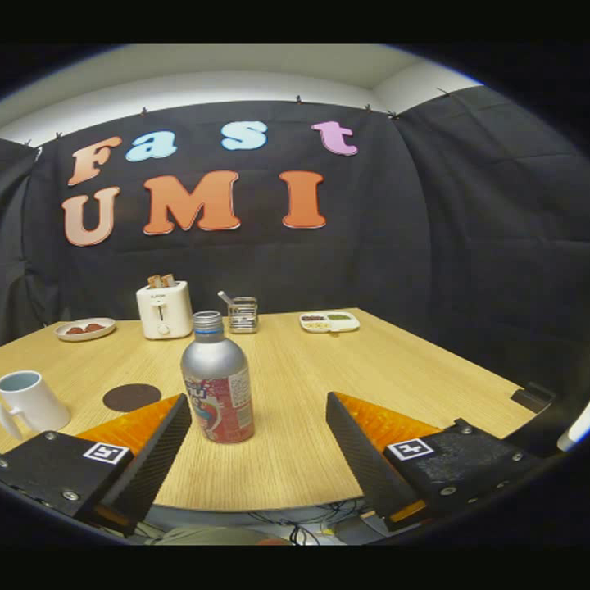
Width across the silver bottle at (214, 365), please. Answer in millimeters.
It measures about 48 mm.
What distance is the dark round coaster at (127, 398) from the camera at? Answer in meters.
Depth: 0.307 m.
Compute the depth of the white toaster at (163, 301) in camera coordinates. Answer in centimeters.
56.4 cm, roughly.
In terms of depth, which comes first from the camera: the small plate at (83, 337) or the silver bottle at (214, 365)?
It's the silver bottle.
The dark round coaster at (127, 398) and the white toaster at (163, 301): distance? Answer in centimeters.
Best guess: 30.6 cm.
